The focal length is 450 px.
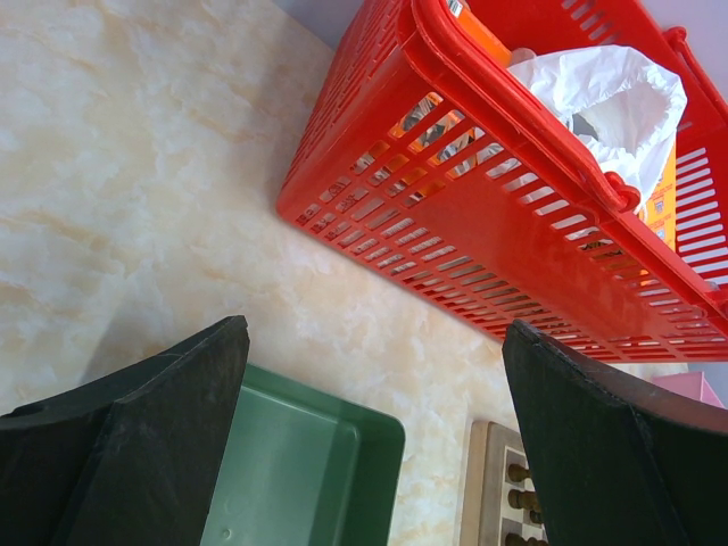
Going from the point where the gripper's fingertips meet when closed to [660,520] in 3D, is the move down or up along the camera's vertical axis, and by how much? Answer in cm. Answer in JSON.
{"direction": "down", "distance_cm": 1.9}

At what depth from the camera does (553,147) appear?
21.8 centimetres

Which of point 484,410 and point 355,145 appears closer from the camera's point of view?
point 355,145

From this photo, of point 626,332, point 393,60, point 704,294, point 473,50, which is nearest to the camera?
point 473,50

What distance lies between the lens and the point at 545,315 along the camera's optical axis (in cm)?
41.6

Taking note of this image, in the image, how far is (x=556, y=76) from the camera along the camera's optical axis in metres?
0.323

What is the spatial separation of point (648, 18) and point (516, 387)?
476 mm

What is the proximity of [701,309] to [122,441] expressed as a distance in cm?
36.5

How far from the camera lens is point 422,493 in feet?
1.301

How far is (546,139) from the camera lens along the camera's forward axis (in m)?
0.215

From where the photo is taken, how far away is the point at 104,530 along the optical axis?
0.251ft

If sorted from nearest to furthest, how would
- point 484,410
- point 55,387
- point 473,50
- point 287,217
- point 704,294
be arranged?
point 473,50
point 55,387
point 704,294
point 287,217
point 484,410

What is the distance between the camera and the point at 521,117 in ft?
0.678

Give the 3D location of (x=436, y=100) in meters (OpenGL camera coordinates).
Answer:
(0.035, 0.091, -0.233)

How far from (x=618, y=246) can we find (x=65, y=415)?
300 mm

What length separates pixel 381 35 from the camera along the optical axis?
0.918ft

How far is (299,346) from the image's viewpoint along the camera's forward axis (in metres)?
0.368

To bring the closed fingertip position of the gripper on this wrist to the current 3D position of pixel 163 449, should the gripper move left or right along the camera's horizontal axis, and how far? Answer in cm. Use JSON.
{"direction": "left", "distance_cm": 4.4}

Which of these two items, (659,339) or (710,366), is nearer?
(659,339)

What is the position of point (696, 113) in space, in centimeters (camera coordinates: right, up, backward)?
(37.4, 18.4, -50.2)

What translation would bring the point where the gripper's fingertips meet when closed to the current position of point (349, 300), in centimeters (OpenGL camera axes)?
(-1.9, -0.6, -26.3)

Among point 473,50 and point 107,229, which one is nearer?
point 473,50

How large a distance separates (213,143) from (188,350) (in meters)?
0.307

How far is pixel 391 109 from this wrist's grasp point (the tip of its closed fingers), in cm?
13.8

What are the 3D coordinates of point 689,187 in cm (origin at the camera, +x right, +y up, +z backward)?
(37.7, 10.2, -51.8)

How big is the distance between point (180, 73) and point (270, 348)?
24.6 centimetres

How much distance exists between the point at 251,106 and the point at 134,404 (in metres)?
0.380
